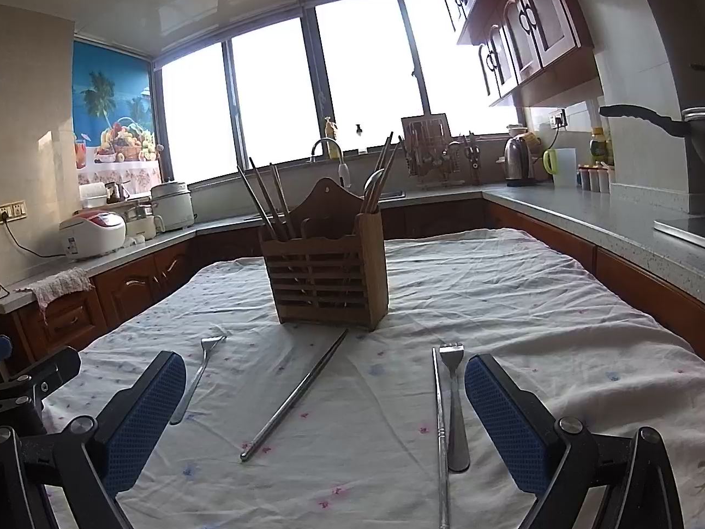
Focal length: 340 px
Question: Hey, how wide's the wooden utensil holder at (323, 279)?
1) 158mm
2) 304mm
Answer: 1) 158mm

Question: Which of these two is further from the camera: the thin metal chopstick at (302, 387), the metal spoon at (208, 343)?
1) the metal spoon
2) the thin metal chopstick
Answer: 1) the metal spoon

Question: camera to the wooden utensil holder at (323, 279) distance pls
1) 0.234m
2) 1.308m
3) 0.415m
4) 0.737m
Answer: 3) 0.415m

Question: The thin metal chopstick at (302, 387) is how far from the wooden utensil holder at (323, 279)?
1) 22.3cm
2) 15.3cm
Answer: 2) 15.3cm

